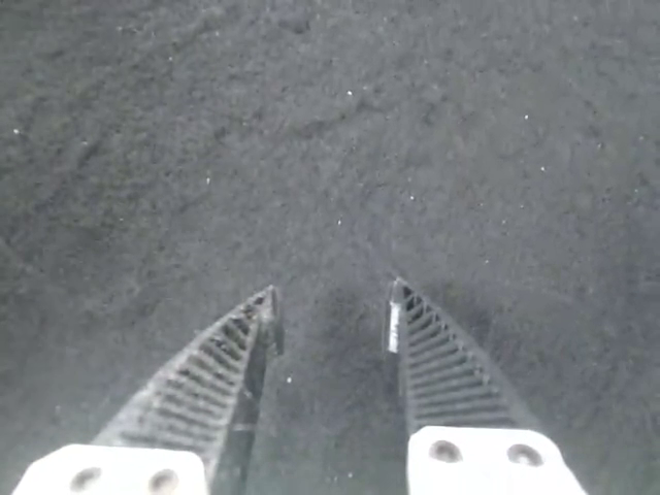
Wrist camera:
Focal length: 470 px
Let me know whether the spot at pixel <607, 246> is farther from the camera than 200 mm. True or false? -> false
Is it the spot at pixel <129, 381> or the spot at pixel <201, 428> that's farther from the camera? -> spot at pixel <129, 381>
From the camera, how far is the spot at pixel <353, 439>, in millimetres? -> 142
What's the distance from my viewpoint to the spot at pixel <299, 196>, in millimetres? -> 149
The spot at pixel <339, 213>: less than 340 mm from camera? True or false? -> true
What's the distance between the spot at pixel <353, 439> and the spot at pixel <129, 381>, in millimetres? -> 70
